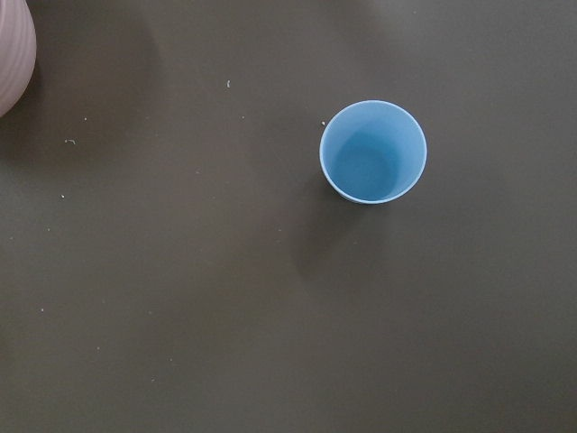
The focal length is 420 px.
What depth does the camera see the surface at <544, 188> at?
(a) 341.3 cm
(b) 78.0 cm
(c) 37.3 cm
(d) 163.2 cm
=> c
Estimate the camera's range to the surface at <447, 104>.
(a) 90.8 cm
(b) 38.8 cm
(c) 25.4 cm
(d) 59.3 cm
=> b
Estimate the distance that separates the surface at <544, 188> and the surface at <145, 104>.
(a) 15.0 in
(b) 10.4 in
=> a
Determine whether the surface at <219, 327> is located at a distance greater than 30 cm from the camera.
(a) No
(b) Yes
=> b
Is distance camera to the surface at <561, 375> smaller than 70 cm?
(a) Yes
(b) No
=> a
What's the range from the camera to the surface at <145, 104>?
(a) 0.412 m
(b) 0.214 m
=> a
